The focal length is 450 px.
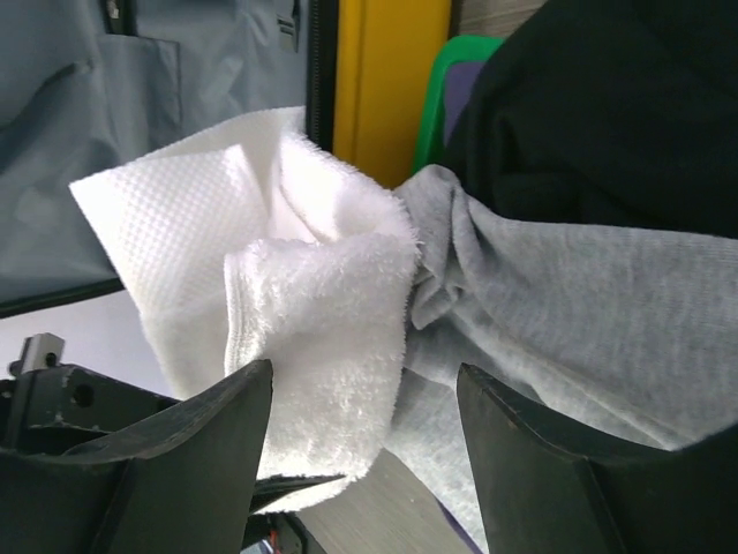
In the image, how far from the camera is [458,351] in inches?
7.17

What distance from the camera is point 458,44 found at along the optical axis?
21.3 centimetres

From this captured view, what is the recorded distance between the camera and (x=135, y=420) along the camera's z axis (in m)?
0.155

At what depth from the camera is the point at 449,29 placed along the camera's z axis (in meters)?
0.277

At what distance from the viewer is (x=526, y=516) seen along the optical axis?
8.0 cm

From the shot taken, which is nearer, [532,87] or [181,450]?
[181,450]

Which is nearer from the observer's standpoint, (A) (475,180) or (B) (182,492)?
(B) (182,492)

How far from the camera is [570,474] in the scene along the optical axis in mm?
62

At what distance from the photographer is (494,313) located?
0.141 meters

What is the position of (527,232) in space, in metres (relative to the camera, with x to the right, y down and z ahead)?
(0.045, -0.013, 0.128)

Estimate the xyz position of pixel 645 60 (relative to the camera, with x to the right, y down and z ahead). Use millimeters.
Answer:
(66, -52, 107)

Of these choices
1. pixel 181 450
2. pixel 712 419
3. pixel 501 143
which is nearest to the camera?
pixel 181 450

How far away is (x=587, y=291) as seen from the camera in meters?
0.121

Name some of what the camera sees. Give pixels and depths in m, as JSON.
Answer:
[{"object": "luggage", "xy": [376, 82], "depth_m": 0.236}]

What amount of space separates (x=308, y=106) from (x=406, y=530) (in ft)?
1.317

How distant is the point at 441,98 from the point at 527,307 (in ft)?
0.427

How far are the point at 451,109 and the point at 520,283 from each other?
0.289ft

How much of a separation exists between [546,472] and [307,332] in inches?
3.75
